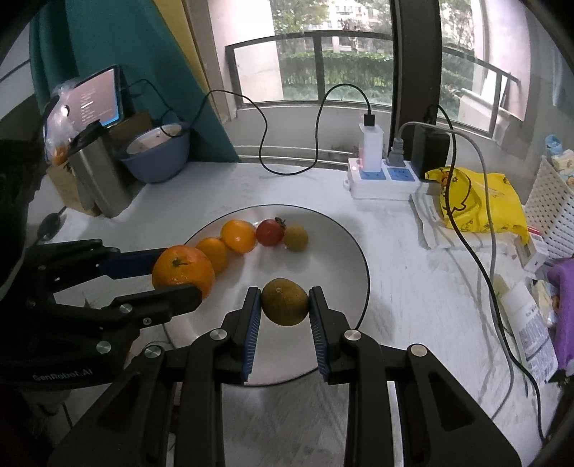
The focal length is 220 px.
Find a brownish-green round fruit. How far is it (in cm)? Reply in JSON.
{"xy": [283, 300], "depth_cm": 11.0}
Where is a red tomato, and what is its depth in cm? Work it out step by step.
Position in the image: (269, 231)
Edge pixels: (255, 231), (283, 231)
Size in the image = 283 - 255 = 28 px
Real size ~ 2.7 cm
Depth = focal length * real size / size in the image = 220 * 2.7 / 28 = 21.2 cm
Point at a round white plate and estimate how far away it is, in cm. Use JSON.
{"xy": [333, 263], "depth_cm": 19.2}
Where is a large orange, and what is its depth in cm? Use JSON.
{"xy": [182, 263], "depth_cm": 12.7}
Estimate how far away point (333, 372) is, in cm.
6.4
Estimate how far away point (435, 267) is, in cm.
18.2
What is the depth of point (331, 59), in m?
1.28
